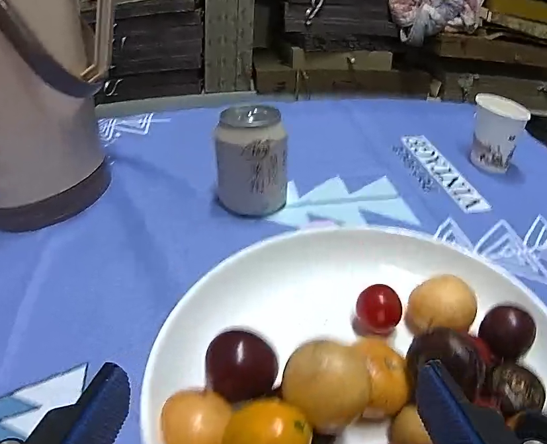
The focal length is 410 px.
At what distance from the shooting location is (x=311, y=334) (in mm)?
250

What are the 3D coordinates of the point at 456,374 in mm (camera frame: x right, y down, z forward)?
(85, 69, 164)

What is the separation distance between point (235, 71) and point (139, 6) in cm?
39.3

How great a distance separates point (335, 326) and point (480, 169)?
32.7cm

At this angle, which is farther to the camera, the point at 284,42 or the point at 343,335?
the point at 284,42

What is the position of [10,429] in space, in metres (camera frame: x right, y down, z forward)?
(-0.164, 0.124, 0.188)

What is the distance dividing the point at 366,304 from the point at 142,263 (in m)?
0.180

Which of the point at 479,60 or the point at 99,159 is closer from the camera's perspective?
the point at 99,159

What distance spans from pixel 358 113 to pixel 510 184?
24.6 cm

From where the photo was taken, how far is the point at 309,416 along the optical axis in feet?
0.522

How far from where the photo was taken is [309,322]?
0.843 ft

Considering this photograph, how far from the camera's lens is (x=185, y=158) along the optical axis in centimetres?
46.2

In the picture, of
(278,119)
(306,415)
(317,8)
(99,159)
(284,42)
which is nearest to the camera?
(306,415)

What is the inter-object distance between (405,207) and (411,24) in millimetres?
1039

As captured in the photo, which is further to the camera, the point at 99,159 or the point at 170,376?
the point at 99,159

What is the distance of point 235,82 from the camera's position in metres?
1.329

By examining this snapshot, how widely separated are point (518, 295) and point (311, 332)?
14.7cm

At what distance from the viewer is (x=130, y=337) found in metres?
0.254

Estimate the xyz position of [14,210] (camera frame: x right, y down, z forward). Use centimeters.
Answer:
(-25.9, -1.7, 35.0)

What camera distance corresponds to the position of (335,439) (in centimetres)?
18.9

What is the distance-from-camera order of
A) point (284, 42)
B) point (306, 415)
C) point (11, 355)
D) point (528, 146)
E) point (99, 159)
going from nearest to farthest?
point (306, 415)
point (11, 355)
point (99, 159)
point (528, 146)
point (284, 42)

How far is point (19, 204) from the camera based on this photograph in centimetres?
34.8

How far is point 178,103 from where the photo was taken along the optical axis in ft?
4.292
